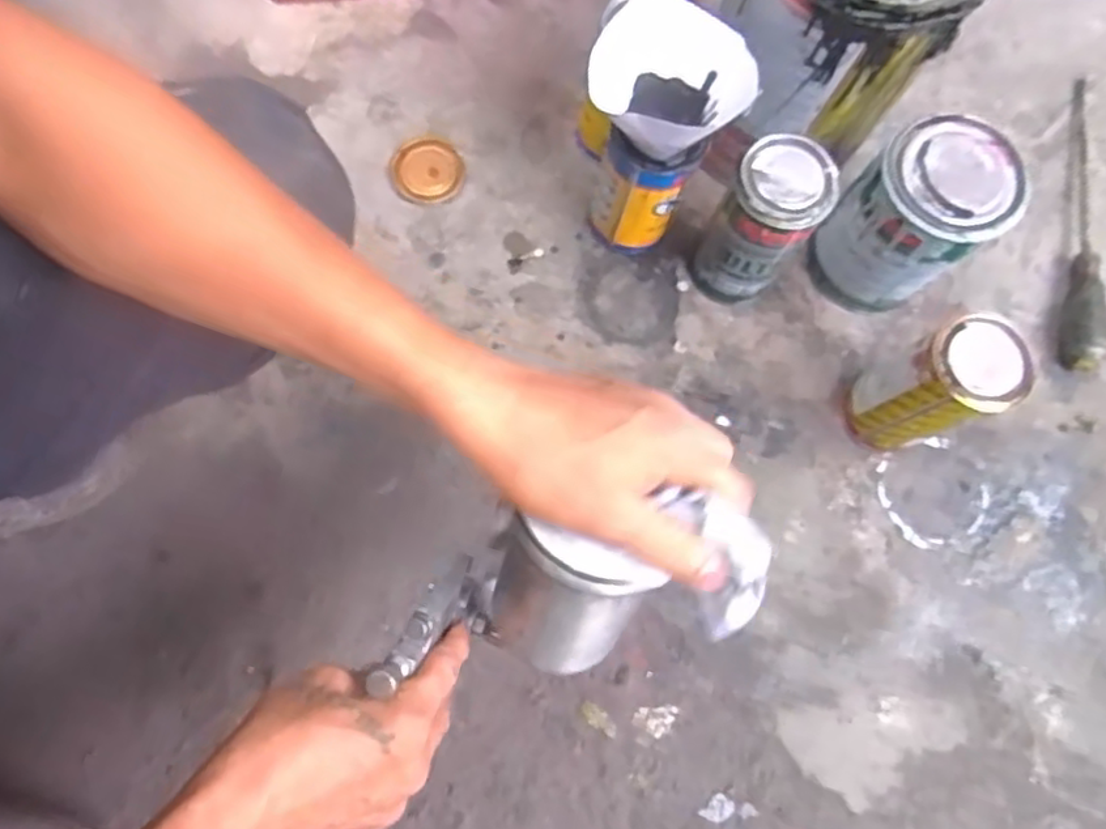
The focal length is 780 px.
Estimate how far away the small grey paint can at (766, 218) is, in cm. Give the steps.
Edge pixels: (808, 138), (725, 301)
True size ≈ 14.7 cm
Apparent size = sqrt((808 - 725)^2 + (301 - 138)^2) = 183 px
Distance = focal length * true size / apparent size = 780 * 14.7 / 183 = 62.7 cm
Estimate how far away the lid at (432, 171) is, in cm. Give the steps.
Edge pixels: (388, 171), (466, 171)
True size ≈ 7.1 cm
Apparent size = 466 - 388 = 78 px
Distance = focal length * true size / apparent size = 780 * 7.1 / 78 = 71.0 cm
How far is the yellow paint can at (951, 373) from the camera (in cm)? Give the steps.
Edge pixels: (849, 431), (1026, 342)
True size ≈ 15.1 cm
Apparent size = sqrt((1026 - 849)^2 + (431 - 342)^2) = 198 px
Distance = focal length * true size / apparent size = 780 * 15.1 / 198 = 59.5 cm
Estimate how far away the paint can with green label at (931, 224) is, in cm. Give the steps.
Edge pixels: (812, 280), (1011, 143)
True size ≈ 19.5 cm
Apparent size = sqrt((1011 - 812)^2 + (280 - 143)^2) = 242 px
Distance = focal length * true size / apparent size = 780 * 19.5 / 242 = 62.9 cm
